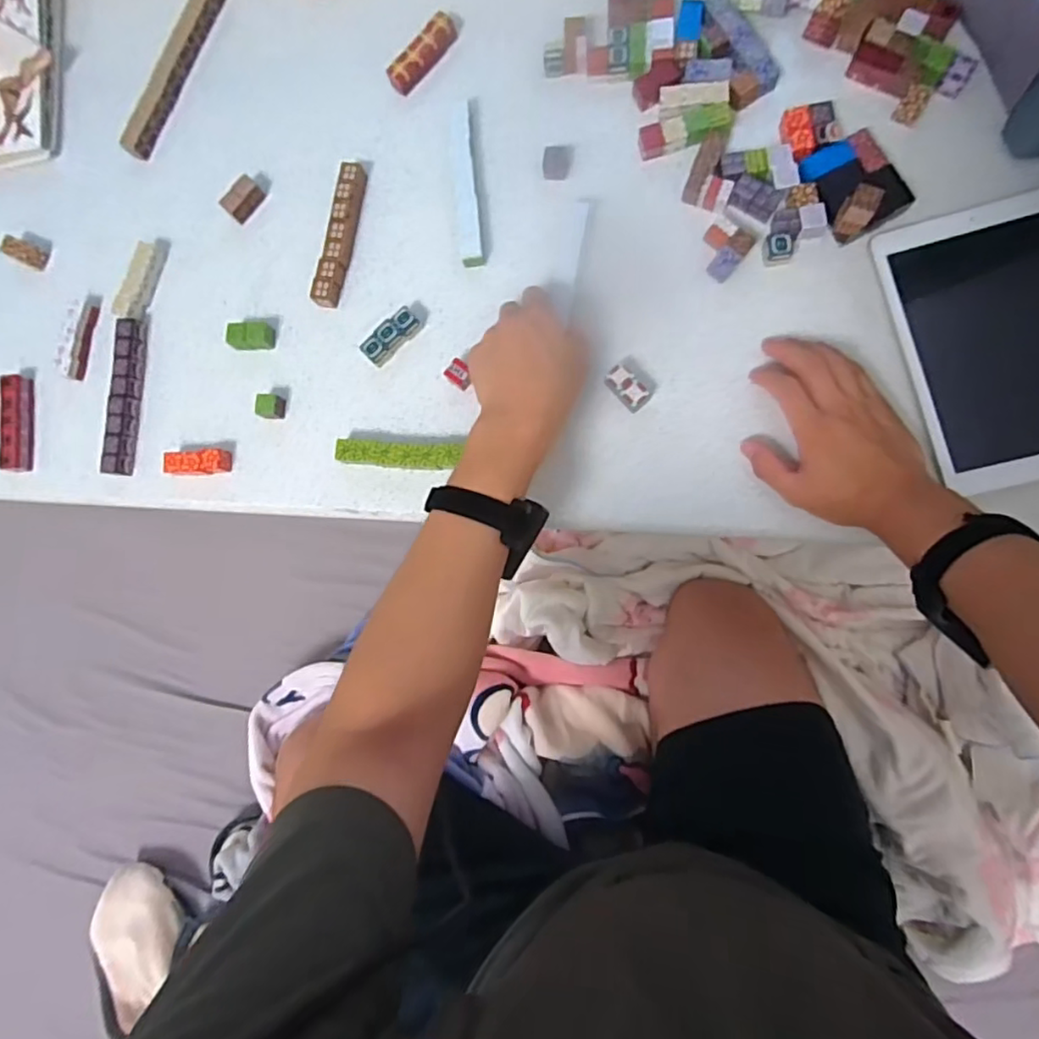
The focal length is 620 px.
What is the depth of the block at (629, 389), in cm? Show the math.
Endpoints: (612, 367), (648, 402)
Actual size ≈ 4.6 cm
Apparent size = √((648 - 612)² + (402 - 367)²) = 50 px
Distance = focal length × actual size / apparent size = 620 × 4.6 / 50 = 57.0 cm
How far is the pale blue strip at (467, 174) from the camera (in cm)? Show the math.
Endpoints: (458, 105), (472, 268)
Actual size ≈ 15.9 cm
Apparent size = √((472 - 458)² + (268 - 105)²) = 164 px
Distance = focal length × actual size / apparent size = 620 × 15.9 / 164 = 60.1 cm
